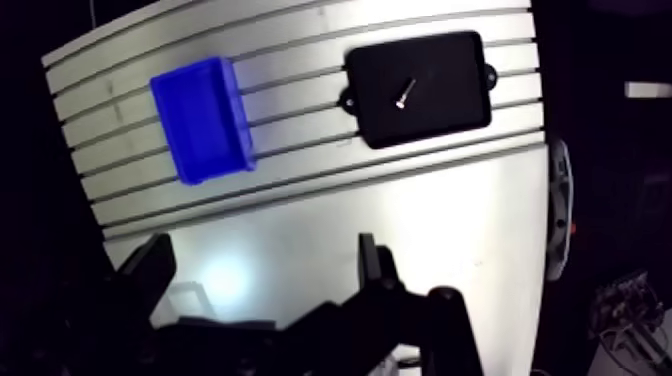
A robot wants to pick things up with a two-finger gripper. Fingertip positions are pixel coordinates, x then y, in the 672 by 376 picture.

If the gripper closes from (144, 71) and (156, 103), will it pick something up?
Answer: No

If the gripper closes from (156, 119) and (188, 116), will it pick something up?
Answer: Yes

